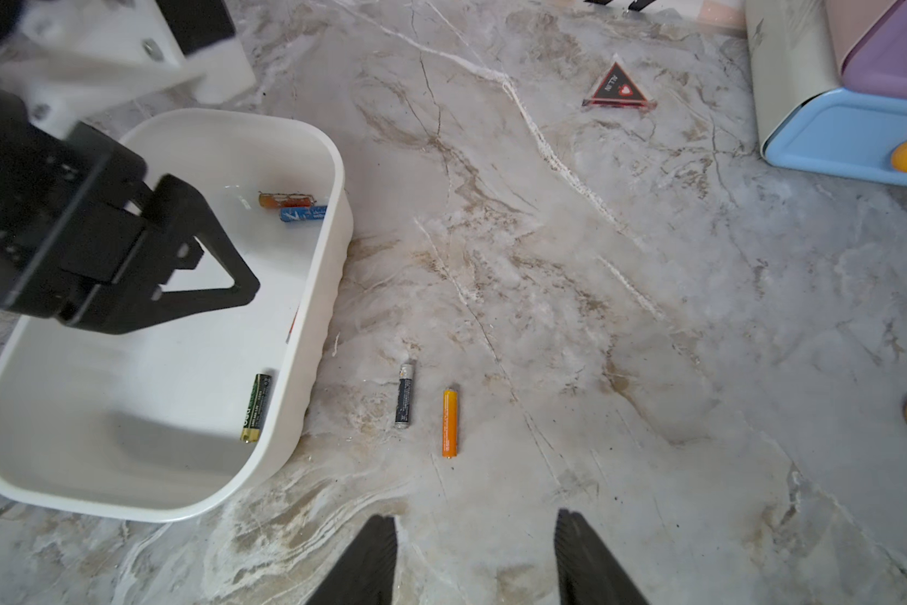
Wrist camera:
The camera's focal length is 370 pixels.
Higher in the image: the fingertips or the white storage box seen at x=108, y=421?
the white storage box seen at x=108, y=421

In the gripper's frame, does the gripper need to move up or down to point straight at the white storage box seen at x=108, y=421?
down

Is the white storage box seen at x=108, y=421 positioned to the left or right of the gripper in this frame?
left

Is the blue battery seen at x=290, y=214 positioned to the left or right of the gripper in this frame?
left

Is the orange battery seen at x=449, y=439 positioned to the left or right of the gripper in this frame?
left

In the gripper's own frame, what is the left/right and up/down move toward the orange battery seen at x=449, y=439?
left 0.8 inches and down 3.6 inches

